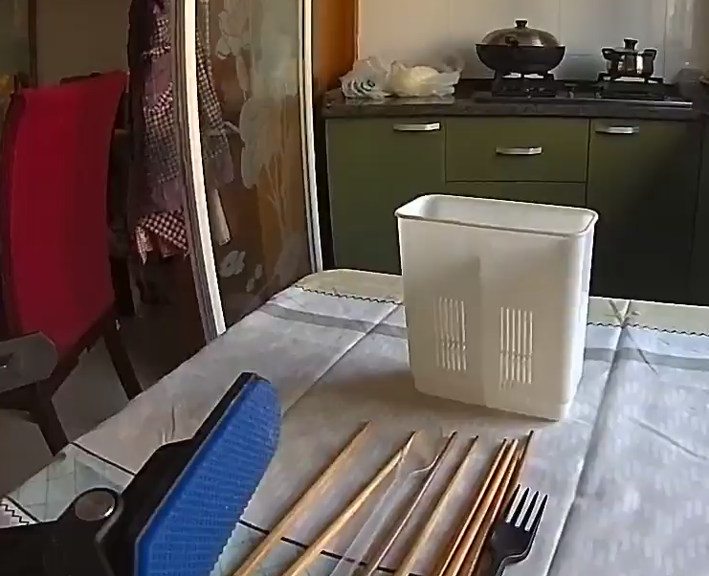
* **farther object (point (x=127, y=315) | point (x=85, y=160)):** point (x=127, y=315)
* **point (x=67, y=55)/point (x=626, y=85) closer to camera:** point (x=626, y=85)
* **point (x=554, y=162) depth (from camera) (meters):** 1.79
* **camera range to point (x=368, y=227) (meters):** 2.02
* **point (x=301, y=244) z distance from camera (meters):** 1.84
